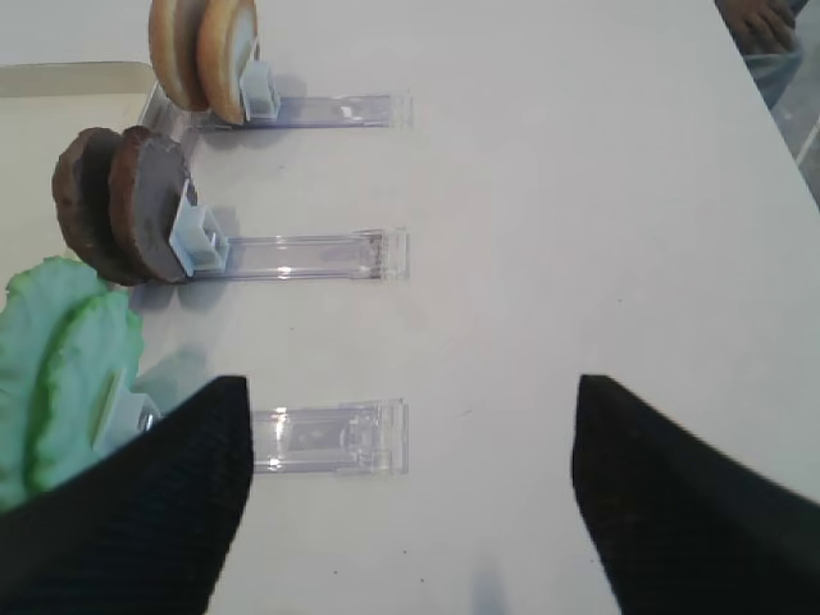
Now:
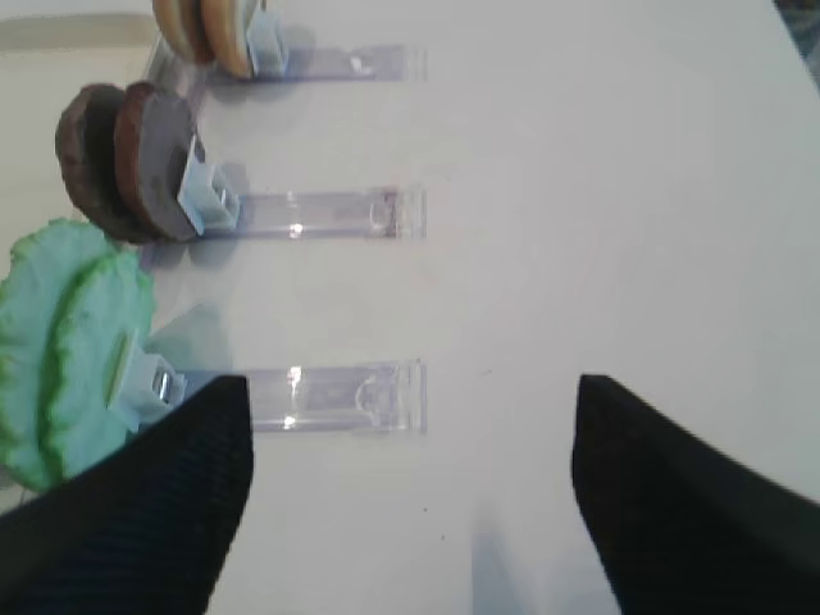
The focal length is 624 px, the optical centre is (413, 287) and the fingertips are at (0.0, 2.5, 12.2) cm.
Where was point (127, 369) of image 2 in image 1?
[113, 409]
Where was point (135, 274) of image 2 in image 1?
[125, 313]
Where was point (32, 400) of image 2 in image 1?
[20, 434]
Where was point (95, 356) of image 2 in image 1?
[83, 393]
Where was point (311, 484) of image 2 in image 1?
[294, 526]
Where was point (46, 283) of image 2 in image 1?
[39, 318]
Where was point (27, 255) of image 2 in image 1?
[22, 291]
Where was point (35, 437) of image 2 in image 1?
[21, 471]
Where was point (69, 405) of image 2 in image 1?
[56, 440]
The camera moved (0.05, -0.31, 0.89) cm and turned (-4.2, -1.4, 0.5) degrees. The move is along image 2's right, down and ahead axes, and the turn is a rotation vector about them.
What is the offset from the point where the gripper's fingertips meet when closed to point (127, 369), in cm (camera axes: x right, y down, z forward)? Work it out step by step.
Match in image 1: (113, 409)
Lens distortion: small
Corrected for the turn = (113, 409) rotated by (4.2, 1.4, -0.5) degrees = (136, 363)
Parallax in x = 136 - 127 = 9 px, too small to triangulate
Depth by eye ≈ 29.4 cm
Right of the camera = (x - centre x) · depth / focal length = (127 - 413) · 29.4 / 624 = -13.5 cm
Down from the camera = (y - centre y) · depth / focal length = (369 - 287) · 29.4 / 624 = 3.9 cm
From the fingertips = (right, down, depth) - fingertips = (-13.5, 3.9, 29.4) - (0.0, 2.5, 12.2) = (-13.5, 1.4, 17.2) cm
Is that point where the fingertips would close? no
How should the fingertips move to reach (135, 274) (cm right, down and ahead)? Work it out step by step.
Match in image 1: (125, 313)
Lens distortion: small
Corrected for the turn = (125, 313) rotated by (4.2, 1.4, -0.5) degrees = (143, 270)
Parallax in x = 143 - 135 = 8 px, too small to triangulate
Depth by eye ≈ 30.9 cm
Right of the camera = (x - centre x) · depth / focal length = (135 - 413) · 30.9 / 624 = -13.8 cm
Down from the camera = (y - centre y) · depth / focal length = (274 - 287) · 30.9 / 624 = -0.6 cm
From the fingertips = (right, down, depth) - fingertips = (-13.8, -0.6, 30.9) - (0.0, 2.5, 12.2) = (-13.8, -3.1, 18.7) cm
Is that point where the fingertips would close? no
